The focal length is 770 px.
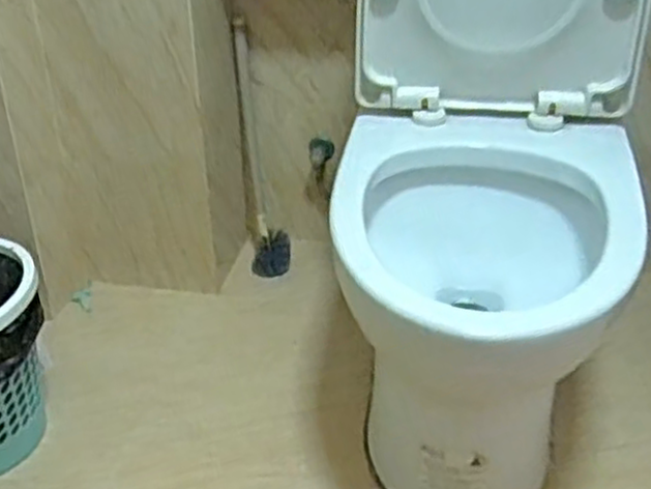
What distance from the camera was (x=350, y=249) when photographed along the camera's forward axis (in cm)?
81.9

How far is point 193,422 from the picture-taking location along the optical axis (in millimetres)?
1124

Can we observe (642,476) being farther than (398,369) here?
Yes

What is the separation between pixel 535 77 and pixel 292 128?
1.687ft

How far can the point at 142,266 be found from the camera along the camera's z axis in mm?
1389

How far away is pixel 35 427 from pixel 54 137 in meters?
0.496

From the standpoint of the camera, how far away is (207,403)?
1151 mm

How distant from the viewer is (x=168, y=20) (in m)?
1.140

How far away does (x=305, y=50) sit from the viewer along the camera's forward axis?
136.2 centimetres

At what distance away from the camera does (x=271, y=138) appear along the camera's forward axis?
1447mm

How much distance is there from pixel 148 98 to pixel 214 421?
1.707 ft

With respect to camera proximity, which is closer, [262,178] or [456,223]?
[456,223]

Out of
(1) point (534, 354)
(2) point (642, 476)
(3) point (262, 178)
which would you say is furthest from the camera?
(3) point (262, 178)

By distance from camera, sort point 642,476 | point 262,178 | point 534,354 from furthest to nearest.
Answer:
point 262,178
point 642,476
point 534,354

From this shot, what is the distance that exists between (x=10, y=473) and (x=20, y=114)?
1.789 ft

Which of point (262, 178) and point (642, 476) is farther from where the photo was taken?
point (262, 178)

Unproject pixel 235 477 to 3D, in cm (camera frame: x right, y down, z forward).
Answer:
(-12.7, 31.9, 106.0)

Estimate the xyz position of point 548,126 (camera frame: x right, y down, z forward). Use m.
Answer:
(0.295, -0.160, 1.069)

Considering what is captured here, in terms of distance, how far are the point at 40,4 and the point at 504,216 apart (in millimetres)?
773

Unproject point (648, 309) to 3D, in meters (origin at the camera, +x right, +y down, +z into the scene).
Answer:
(0.506, 0.101, 1.287)

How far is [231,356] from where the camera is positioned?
49.90 inches

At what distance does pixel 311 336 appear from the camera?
1.283 metres

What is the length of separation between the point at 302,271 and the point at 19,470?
24.05 inches
